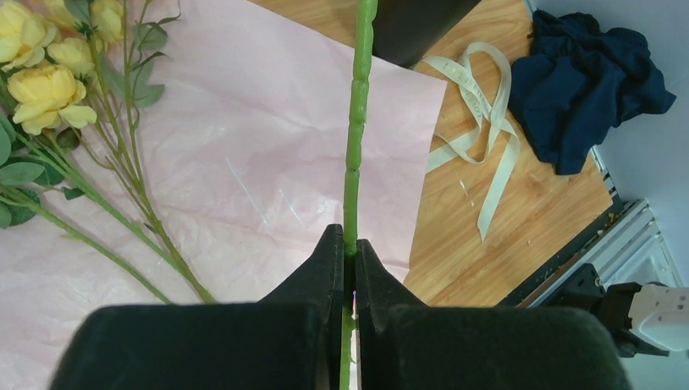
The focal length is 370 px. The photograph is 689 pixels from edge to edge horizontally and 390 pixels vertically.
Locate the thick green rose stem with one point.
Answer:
(354, 143)

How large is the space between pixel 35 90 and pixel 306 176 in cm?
25.8

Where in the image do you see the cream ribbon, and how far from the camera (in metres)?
(496, 181), 0.551 metres

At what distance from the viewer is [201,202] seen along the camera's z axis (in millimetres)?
394

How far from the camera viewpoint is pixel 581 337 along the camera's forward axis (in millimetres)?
32

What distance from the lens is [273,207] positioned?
1.367 feet

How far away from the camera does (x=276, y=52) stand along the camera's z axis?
445 millimetres

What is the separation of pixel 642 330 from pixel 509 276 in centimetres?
16.8

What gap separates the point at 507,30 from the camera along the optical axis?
1.965 ft

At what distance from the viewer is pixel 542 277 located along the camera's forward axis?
571mm

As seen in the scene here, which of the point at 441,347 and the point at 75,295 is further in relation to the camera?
the point at 75,295

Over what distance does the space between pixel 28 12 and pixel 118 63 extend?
0.247 ft

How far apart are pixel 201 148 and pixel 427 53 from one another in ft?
1.128

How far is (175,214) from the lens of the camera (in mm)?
385

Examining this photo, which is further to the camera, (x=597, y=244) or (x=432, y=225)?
(x=597, y=244)

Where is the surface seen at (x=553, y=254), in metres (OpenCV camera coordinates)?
(0.339, 0.096, 0.579)

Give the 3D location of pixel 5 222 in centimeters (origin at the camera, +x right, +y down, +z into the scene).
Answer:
(-28.9, 2.4, 31.7)

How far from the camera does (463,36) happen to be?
561mm

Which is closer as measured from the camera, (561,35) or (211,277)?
(211,277)
